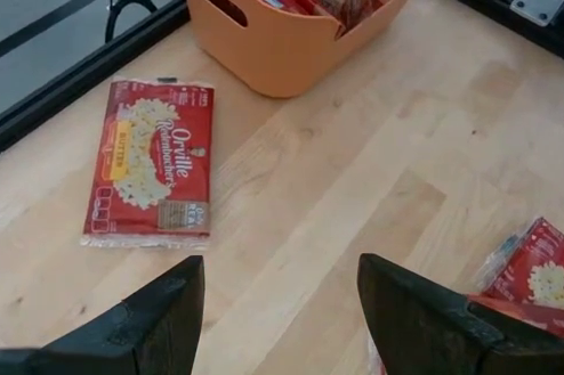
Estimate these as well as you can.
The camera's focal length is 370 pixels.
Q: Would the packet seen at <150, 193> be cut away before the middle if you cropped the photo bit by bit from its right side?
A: no
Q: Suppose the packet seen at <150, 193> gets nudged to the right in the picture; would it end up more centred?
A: yes
